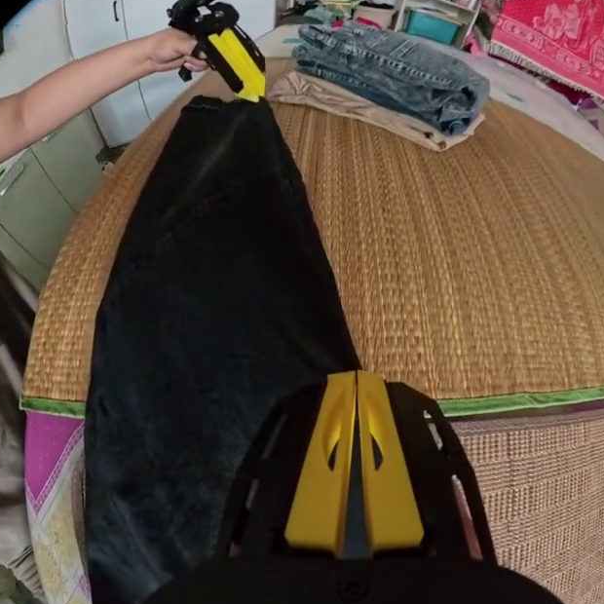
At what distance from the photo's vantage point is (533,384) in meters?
0.307

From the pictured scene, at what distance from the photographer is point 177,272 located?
39.6 cm

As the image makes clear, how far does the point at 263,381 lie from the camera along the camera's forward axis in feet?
1.030

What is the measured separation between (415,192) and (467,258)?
166mm

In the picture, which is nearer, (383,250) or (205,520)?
(205,520)

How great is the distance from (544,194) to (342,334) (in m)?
0.716

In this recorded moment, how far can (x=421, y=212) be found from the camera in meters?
0.464

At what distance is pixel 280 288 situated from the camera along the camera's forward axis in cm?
37.4

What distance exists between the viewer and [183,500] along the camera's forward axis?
0.249 meters

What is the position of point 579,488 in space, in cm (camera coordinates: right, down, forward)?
(42.8, 26.1, 21.5)

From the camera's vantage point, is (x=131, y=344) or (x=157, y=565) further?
(x=131, y=344)

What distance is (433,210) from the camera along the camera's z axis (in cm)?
47.0

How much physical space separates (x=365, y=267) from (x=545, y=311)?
33.2 centimetres

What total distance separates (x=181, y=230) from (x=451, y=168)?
55.6 centimetres

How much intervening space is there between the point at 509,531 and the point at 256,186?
65.8 centimetres

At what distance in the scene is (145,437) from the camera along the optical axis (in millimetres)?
285

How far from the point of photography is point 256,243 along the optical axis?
0.414 m

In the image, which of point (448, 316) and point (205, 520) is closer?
point (205, 520)

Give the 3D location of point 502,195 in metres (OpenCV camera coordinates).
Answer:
(0.430, -0.276, 0.522)

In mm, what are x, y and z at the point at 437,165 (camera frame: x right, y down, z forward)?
(278, -322, 553)

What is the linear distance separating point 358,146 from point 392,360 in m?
0.477
